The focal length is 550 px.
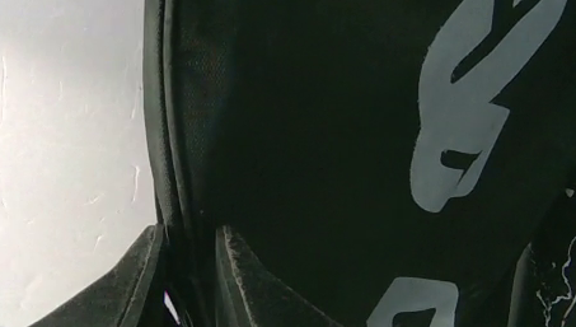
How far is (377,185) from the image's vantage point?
19.9 cm

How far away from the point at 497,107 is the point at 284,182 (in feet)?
0.338

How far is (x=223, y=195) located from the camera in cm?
14.9

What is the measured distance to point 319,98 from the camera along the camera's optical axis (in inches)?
6.54

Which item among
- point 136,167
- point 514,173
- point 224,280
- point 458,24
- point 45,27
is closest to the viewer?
point 224,280

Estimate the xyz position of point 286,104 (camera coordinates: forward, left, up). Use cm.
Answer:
(15.9, 0.1, 1.7)

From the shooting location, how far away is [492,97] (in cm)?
22.0

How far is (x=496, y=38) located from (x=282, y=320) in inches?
6.31

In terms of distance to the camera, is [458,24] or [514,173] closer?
[458,24]

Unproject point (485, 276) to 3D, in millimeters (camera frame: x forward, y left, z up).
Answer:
(264, -87, -51)

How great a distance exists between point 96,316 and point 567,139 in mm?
240

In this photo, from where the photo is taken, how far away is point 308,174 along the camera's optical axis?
0.174 meters

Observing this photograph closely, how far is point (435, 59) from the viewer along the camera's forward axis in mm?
193

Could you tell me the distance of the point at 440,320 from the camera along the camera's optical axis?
0.844 feet

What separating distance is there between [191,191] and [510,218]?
0.171 m

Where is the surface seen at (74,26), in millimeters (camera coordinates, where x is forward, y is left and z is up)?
(765, 313, 202)

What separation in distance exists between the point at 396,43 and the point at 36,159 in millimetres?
712

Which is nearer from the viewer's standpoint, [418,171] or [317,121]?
[317,121]

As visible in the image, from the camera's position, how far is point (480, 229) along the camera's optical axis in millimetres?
248

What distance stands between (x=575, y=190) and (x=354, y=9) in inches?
7.29

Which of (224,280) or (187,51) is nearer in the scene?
(224,280)

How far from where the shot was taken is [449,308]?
259 millimetres

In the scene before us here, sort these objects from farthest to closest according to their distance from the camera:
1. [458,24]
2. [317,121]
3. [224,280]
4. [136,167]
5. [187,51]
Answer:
[136,167], [458,24], [317,121], [187,51], [224,280]
